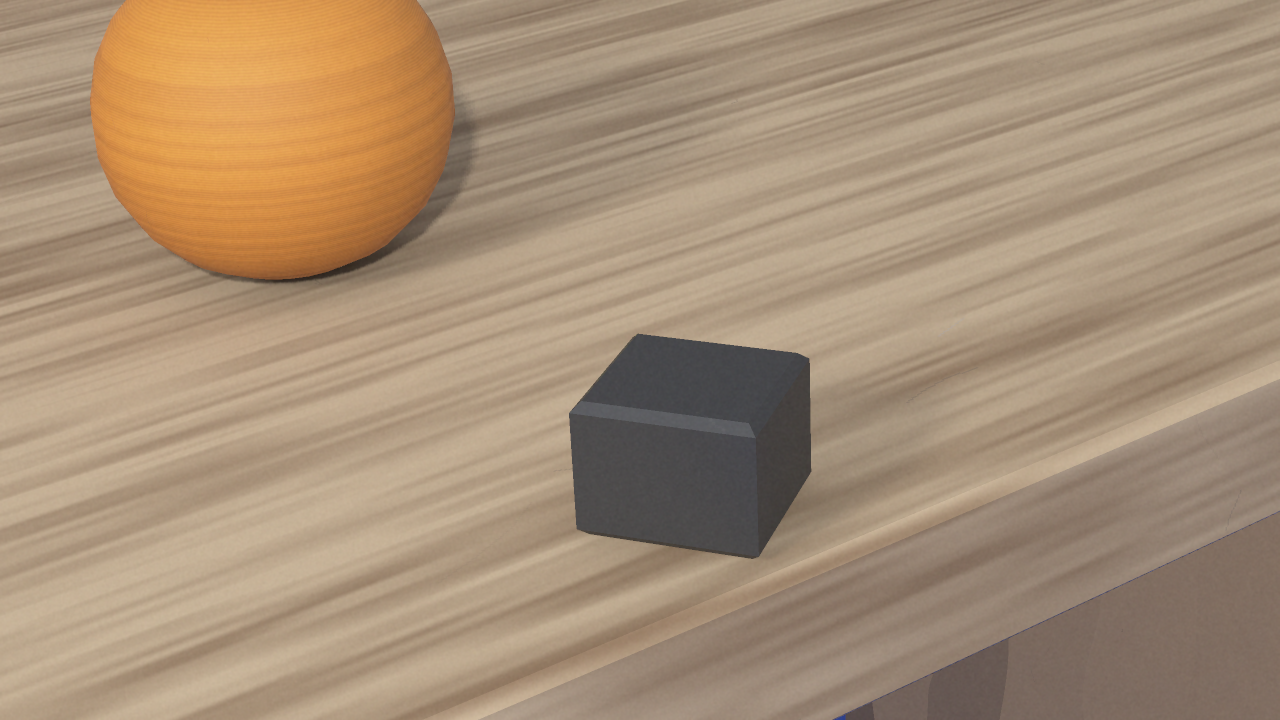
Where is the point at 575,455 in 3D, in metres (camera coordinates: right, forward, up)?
(-0.009, 0.337, -0.014)

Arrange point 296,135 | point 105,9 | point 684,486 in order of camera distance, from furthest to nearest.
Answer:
point 105,9 → point 296,135 → point 684,486

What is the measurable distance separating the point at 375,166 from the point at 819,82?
0.14 metres

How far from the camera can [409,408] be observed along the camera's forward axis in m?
0.38

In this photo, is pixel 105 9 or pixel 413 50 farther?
pixel 105 9

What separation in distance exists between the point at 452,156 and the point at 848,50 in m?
0.10

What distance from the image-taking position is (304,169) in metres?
0.40

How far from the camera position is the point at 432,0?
22.97 inches

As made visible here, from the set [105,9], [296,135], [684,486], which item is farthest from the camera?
[105,9]

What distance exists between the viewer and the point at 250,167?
398 mm

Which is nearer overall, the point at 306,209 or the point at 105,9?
the point at 306,209

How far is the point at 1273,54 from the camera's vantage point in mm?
519

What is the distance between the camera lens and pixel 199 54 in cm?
39.7

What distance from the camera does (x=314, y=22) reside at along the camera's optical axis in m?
0.40

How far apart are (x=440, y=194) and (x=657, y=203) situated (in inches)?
1.75

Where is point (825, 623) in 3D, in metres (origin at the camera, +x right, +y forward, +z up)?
(0.027, 0.339, -0.038)

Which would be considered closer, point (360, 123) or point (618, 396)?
point (618, 396)

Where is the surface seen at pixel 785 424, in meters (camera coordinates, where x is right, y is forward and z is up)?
(0.021, 0.338, -0.009)

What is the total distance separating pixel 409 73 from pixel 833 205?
9.2cm

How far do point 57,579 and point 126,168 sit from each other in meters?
0.10

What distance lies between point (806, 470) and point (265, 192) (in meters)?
0.11

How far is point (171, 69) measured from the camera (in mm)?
398

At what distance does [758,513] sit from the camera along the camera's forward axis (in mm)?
331
